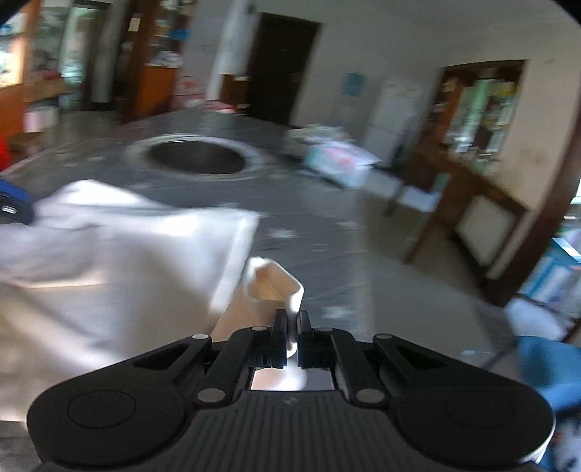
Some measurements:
### Please tell me the depth of point (69, 280) as seen from the camera. Answer in m.
0.18 meters

### Could you figure out which of point (515, 242) and point (394, 81) is farther away?
point (394, 81)

### How far from the camera would you say point (448, 165) is? Answer in m.
1.42 meters

### Say the depth of point (282, 51). Answer in m.
3.54 meters

### Can you estimate how far point (394, 81) is from point (381, 177)? Answer in m.
1.49 meters

